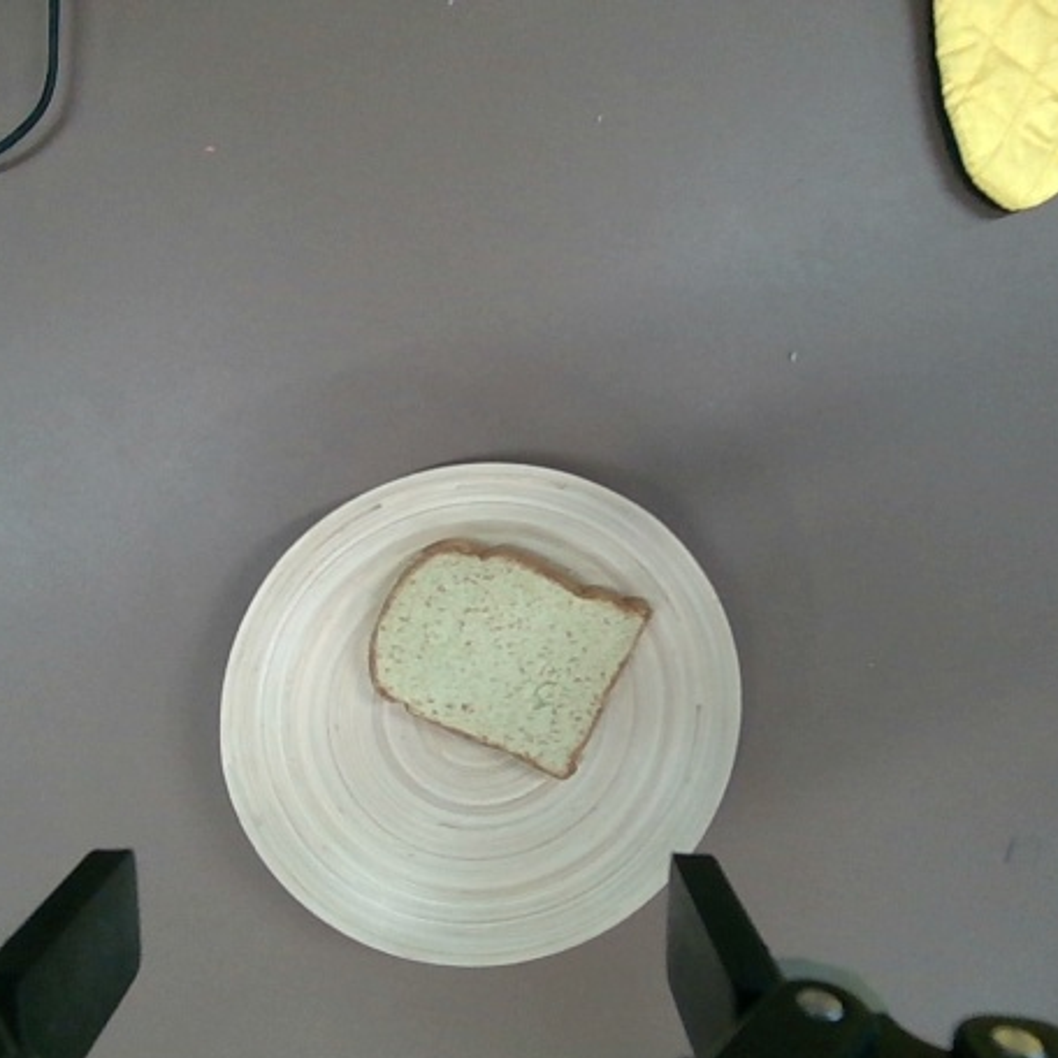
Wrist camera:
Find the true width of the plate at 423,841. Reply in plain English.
The estimated width of the plate at 423,841 is 302 mm.
